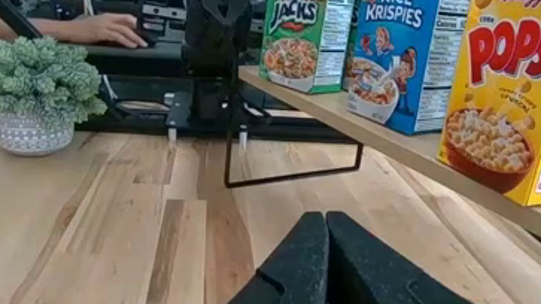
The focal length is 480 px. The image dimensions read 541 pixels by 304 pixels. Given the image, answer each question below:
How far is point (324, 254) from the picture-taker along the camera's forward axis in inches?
3.25

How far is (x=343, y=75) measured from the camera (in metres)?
0.469

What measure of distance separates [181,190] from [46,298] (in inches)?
8.79

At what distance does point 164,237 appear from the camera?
46.9cm

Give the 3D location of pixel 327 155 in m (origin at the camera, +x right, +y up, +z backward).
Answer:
(0.086, -0.005, -0.728)

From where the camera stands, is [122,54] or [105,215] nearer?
[105,215]

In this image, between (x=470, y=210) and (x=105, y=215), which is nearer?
(x=105, y=215)

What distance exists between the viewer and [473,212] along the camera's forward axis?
58.2 cm

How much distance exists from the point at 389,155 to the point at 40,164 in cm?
45.7

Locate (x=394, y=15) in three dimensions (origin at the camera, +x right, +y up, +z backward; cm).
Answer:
(8.7, 9.6, -33.8)

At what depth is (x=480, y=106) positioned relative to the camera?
26.2 cm

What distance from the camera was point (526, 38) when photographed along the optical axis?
0.233 meters

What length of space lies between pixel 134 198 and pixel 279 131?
0.306 meters

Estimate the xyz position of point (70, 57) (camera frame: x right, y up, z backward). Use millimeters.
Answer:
(-250, 119, -611)

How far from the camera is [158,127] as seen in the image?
75.4 centimetres

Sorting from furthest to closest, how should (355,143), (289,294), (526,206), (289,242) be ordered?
1. (355,143)
2. (526,206)
3. (289,242)
4. (289,294)

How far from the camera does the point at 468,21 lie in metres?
0.270

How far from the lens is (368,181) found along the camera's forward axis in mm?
647

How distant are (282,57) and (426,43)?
162mm

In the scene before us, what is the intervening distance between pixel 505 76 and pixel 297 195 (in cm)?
36.0

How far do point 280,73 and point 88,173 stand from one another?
28.6cm

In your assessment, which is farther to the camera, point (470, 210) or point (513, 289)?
point (470, 210)

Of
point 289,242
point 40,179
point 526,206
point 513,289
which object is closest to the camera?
point 289,242
